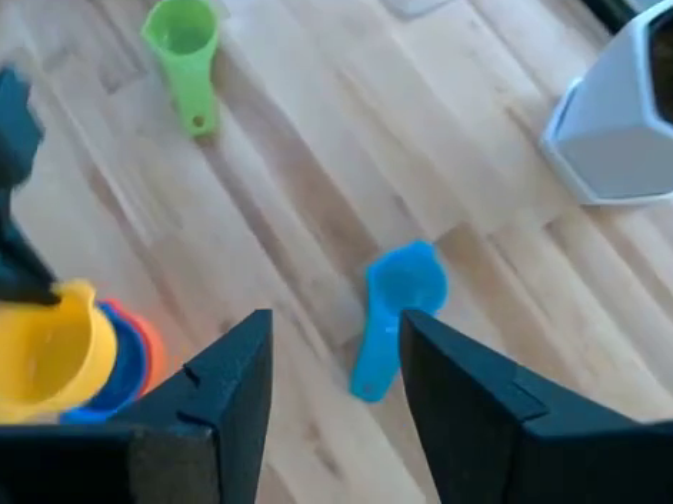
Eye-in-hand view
**Question:** Starting from the middle of the photo, should the arm slide right or left to avoid the blue cup at x=115, y=396?
**Answer:** Right

**Question:** Is 'go left' good advice for getting the gripper to the green cup at x=182, y=23, judging by the camera view?
**Answer:** Yes

**Question:** Would the blue cup at x=115, y=396 sit on the left once the photo is rotated through 180 degrees?
**Answer:** No

**Question:** Bucketing x into two bins where bin 0 is the left half, which does the green cup at x=182, y=23 fall in, column 1 or column 0?
**Answer:** Column 0

